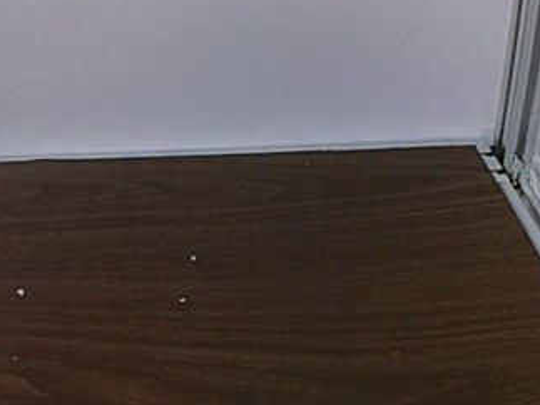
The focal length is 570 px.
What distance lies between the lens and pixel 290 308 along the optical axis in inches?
12.57

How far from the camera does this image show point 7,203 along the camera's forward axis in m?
0.42

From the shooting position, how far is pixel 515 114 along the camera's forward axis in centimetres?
44.4

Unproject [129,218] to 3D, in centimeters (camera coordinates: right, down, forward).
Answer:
(-10.1, 1.2, 40.0)

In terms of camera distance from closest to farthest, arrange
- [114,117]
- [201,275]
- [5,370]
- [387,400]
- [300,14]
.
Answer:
[387,400], [5,370], [201,275], [300,14], [114,117]

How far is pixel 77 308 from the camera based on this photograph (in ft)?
1.07

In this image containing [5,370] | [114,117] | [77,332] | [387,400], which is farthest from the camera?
[114,117]

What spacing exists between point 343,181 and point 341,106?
7.2 cm

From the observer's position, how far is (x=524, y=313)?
29.9cm

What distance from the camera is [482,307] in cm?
30.8

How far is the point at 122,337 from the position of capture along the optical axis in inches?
12.08

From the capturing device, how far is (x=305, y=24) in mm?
425

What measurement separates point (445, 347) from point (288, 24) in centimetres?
26.9

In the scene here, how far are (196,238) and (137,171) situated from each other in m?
0.11

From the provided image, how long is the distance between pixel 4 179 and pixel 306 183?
25.6 centimetres

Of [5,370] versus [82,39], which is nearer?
[5,370]

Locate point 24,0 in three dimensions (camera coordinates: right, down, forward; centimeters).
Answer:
(-20.9, -15.8, 42.2)

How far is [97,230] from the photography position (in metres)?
0.39

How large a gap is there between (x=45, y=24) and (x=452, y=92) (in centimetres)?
34.5

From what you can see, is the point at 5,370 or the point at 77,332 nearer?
the point at 5,370

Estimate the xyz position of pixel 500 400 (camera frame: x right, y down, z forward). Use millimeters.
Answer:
(110, 100, 253)

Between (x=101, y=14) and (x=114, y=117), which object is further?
(x=114, y=117)

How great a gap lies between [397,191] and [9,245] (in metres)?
0.28
